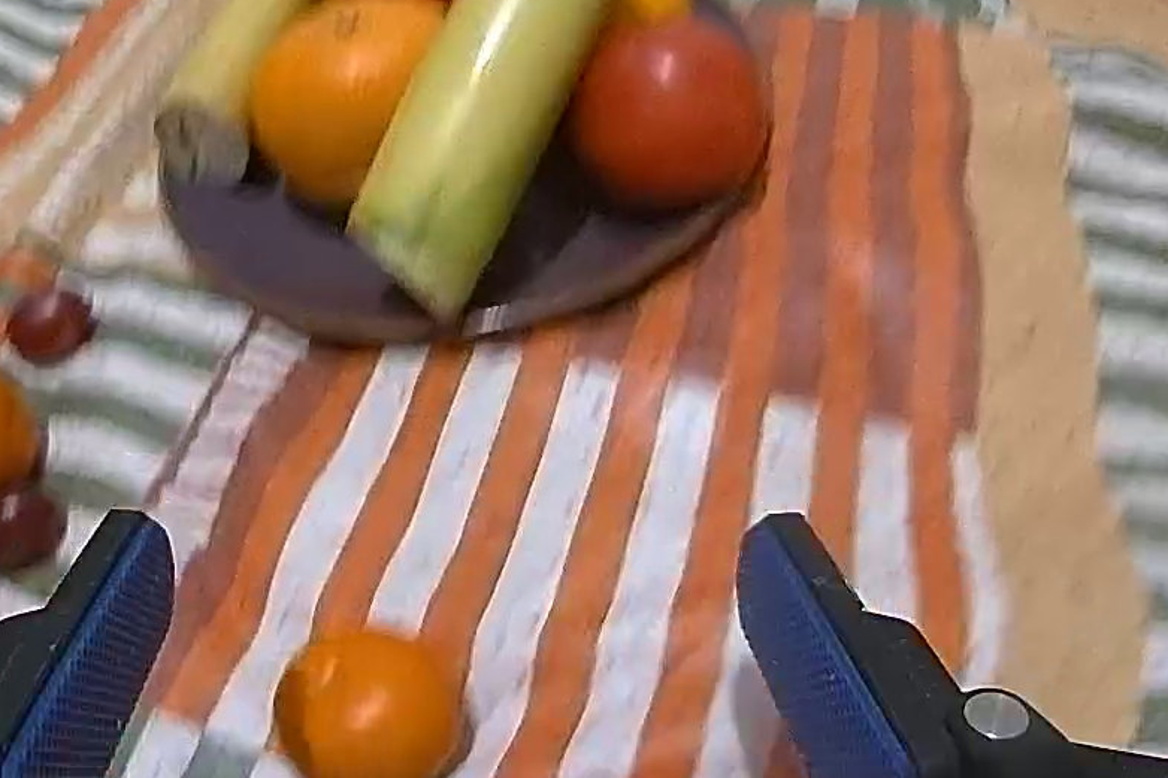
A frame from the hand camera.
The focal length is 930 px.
<question>In the frame, which way do you look from the large red fruit at (671, 100) to find the striped patchwork cloth at (1086, 350): down or up? Answer in JSON.</question>
<answer>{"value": "down"}</answer>
<question>Should the large red fruit at (671, 100) go down or up in the frame in order to reach the dark purple plate at (571, 256)? Answer in JSON.</question>
<answer>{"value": "down"}</answer>
<question>Consider the striped patchwork cloth at (1086, 350). Is the dark purple plate at (571, 256) to its right or its left in the image? Answer in JSON.</question>
<answer>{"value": "left"}</answer>
<question>From what you can see, is the large red fruit at (671, 100) narrow enough to fit between fingers opened to 9 centimetres? Answer in JSON.</question>
<answer>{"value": true}</answer>
<question>Getting the large red fruit at (671, 100) to the striped patchwork cloth at (1086, 350) means moving it which way on screen, right or left? Answer in JSON.</question>
<answer>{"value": "right"}</answer>
